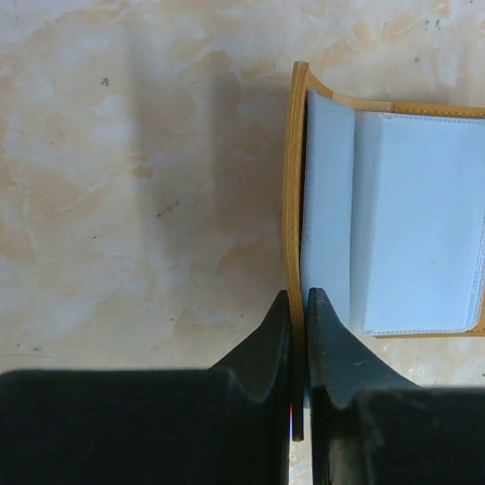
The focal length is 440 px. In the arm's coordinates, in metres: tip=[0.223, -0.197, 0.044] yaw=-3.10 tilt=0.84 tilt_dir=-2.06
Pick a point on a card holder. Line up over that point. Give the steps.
Card holder: pixel (418, 223)
Going straight down, the gripper lands at: (264, 278)
Offset right in the picture ≈ 0.058 m
Offset up in the picture ≈ 0.022 m
Picture right, in the arm's axes = (cos(yaw), sin(yaw)) = (cos(-3.10), sin(-3.10)) = (-0.999, -0.042)
Picture up, in the arm's axes = (-sin(yaw), cos(yaw)) = (0.042, -0.999)
Move = offset right * picture right + offset up * picture up = 0.058 * (-0.999, -0.042) + 0.022 * (0.042, -0.999) = (-0.057, -0.024) m
Goal = tip + move = (0.223, -0.197) + (-0.057, -0.024) = (0.166, -0.221) m
Length of the move = sqrt((-0.057)^2 + (-0.024)^2) = 0.062 m
Lined up already (within 0.02 m)? 0.062 >= 0.02, so no
